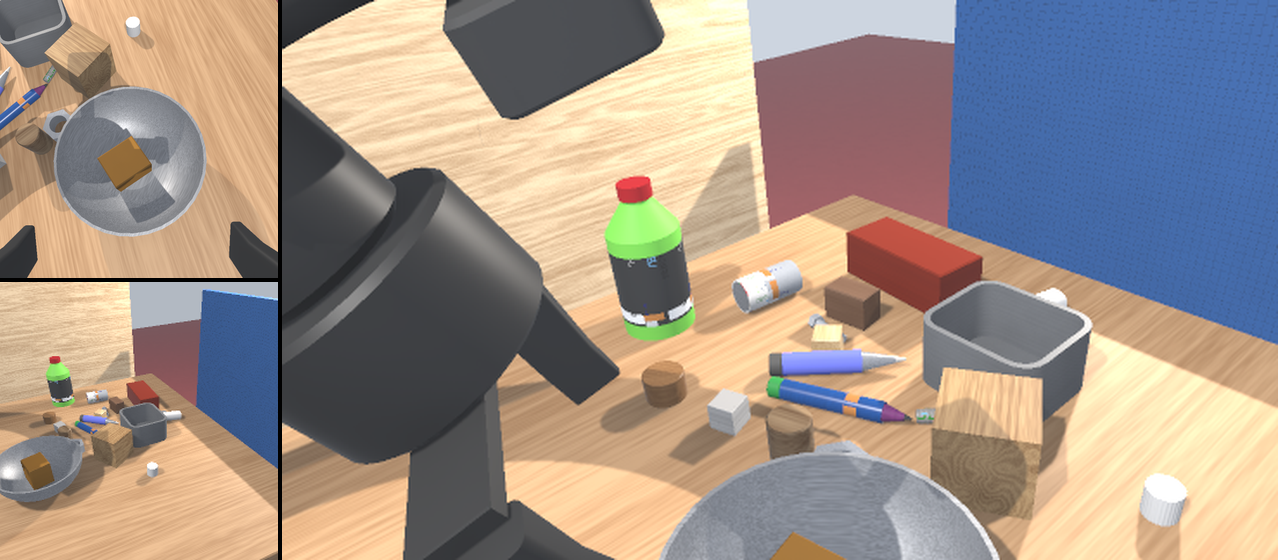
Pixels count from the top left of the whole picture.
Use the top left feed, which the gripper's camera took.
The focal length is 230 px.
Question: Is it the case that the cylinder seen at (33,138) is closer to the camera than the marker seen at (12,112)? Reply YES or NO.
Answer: YES

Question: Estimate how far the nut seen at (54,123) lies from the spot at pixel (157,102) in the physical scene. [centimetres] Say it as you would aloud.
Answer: fifteen centimetres

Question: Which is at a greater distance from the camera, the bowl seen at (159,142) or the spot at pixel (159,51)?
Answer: the spot at pixel (159,51)

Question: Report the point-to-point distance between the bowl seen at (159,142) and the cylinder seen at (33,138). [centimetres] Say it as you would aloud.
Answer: sixteen centimetres

